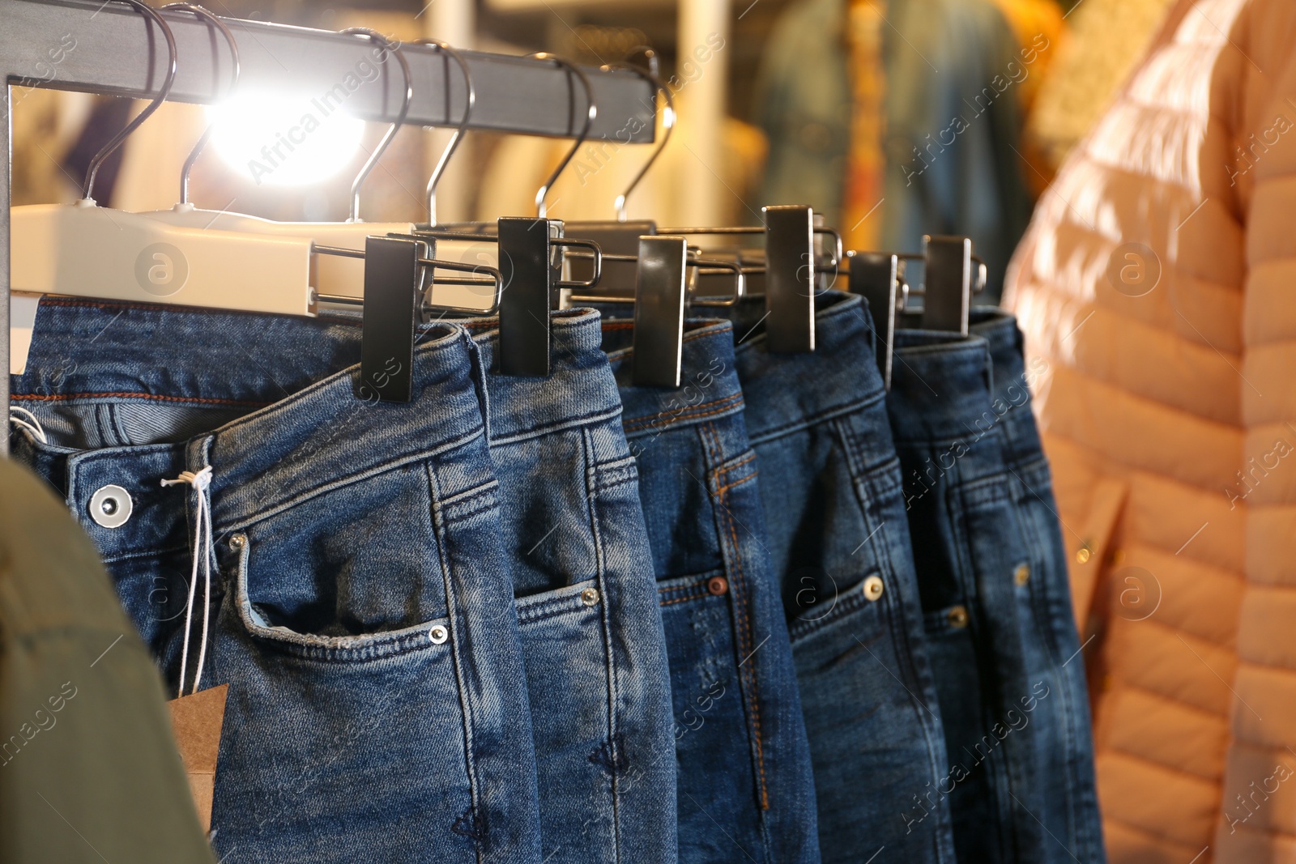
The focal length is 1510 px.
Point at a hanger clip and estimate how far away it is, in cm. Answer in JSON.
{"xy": [390, 317], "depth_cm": 55.5}
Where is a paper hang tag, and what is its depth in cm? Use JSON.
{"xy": [200, 742], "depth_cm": 54.1}
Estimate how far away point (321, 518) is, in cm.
55.8
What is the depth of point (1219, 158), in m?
0.822
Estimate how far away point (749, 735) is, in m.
0.628
